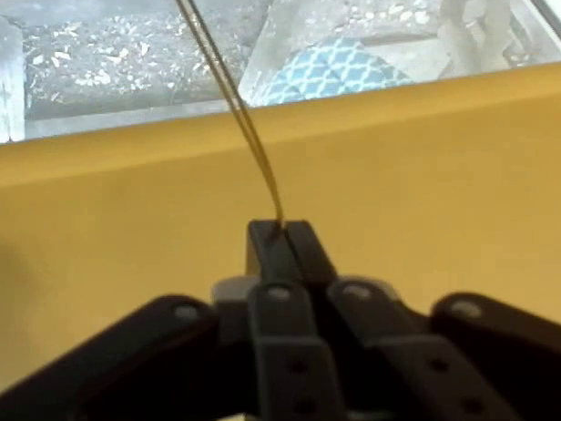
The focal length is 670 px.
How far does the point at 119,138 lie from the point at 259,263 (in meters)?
0.174

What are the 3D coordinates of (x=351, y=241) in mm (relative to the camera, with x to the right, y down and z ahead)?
(32, 15, 328)

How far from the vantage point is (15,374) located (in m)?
0.251

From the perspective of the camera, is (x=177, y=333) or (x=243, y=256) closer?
(x=177, y=333)

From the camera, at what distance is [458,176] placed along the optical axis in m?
0.367

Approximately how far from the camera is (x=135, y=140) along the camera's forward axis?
306 mm

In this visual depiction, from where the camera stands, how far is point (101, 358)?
4.10 inches

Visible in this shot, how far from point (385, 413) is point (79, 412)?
0.149ft

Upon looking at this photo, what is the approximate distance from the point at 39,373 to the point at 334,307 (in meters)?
0.055

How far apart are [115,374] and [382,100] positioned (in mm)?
284

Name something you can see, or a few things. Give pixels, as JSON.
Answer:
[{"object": "thin doubled cord", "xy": [197, 19]}]

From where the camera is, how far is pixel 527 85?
1.326 feet

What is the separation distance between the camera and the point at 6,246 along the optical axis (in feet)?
0.889

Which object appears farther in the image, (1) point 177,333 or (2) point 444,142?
(2) point 444,142

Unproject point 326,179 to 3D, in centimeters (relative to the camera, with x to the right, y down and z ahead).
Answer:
(2.2, -1.5, 33.7)

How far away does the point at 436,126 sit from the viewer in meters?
0.373

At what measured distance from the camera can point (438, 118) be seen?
37.6 centimetres
